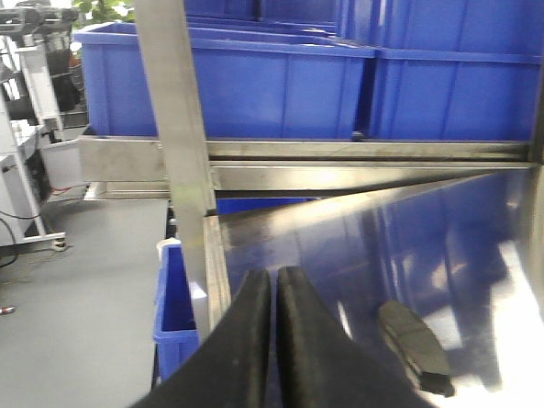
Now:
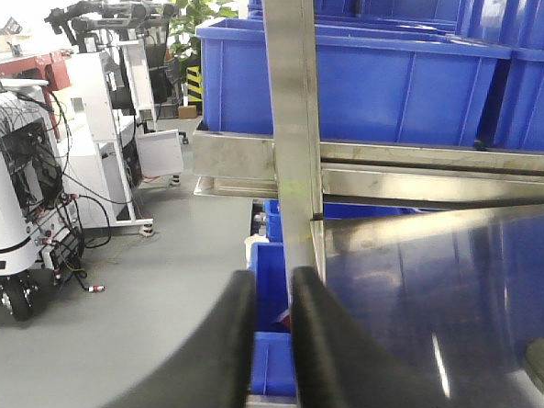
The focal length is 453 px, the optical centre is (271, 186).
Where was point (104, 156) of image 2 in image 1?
[4, 170]
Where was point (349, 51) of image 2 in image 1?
[229, 54]
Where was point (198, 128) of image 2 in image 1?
[84, 133]
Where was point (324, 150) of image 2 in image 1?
[213, 148]
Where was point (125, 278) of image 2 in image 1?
[36, 297]
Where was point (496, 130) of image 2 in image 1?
[370, 123]
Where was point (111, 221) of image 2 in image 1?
[17, 238]
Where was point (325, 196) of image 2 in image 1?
[217, 192]
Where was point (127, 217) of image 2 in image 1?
[36, 232]
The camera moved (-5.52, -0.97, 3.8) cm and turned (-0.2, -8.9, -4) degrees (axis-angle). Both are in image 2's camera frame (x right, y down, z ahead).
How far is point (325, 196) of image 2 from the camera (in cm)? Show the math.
Match in image 1: (217, 192)
Lens distortion: small
Corrected for the turn = (217, 192) rotated by (0.2, 8.9, 4) degrees = (287, 189)
Disparity in x = 287 - 325 = -38 px
Pixels from centre = 287 - 271 = 16 px
Depth = (focal length * move right - pixels from centre * move ahead) / disparity = (453 * (-5.52) - 16 * 3.8) / (-38) = (-2500.56 - 60.8) / (-38) = -2561.36 / (-38) = 67.4 cm
